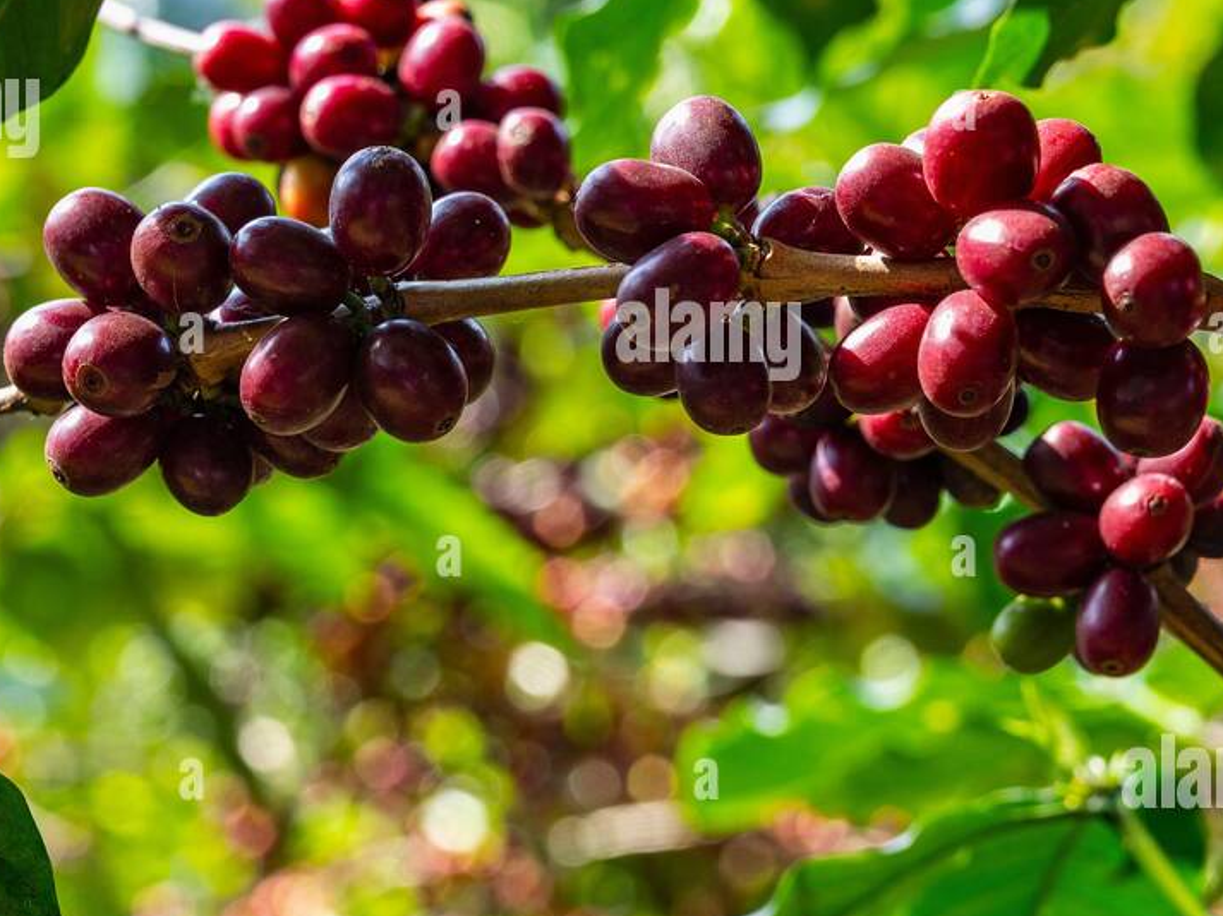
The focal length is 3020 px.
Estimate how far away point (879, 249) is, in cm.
37.0
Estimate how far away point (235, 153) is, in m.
0.48
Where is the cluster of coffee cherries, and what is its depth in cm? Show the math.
Location: (277, 306)
Edge pixels: (14, 383), (505, 261)
Apparent span = sqrt((505 - 14)^2 + (383 - 261)^2) = 506 px
Real span: about 6.3 cm
Depth = focal length * real span / apparent span = 3020 * 6.3 / 506 = 37.6 cm
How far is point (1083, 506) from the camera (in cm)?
41.8
